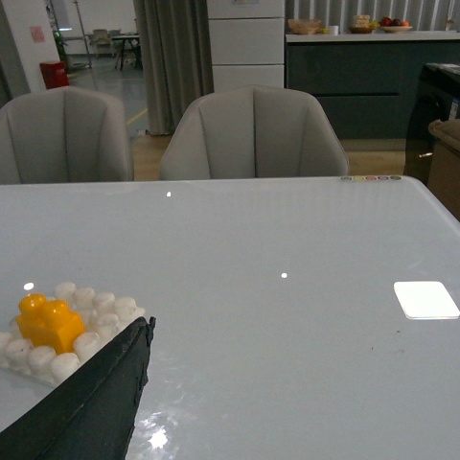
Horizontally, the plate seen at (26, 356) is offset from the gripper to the left.
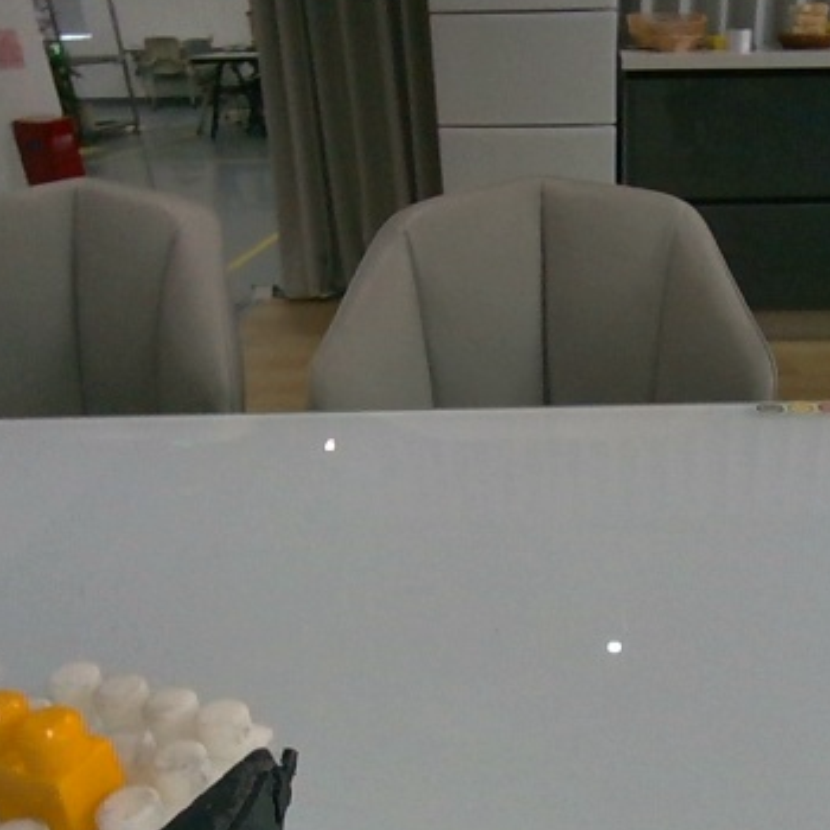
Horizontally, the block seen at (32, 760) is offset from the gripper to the left.
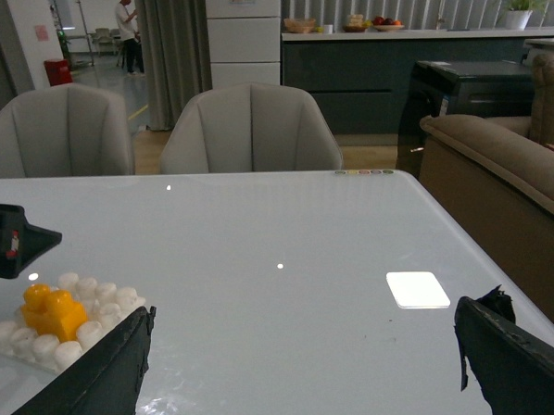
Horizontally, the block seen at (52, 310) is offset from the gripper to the left.
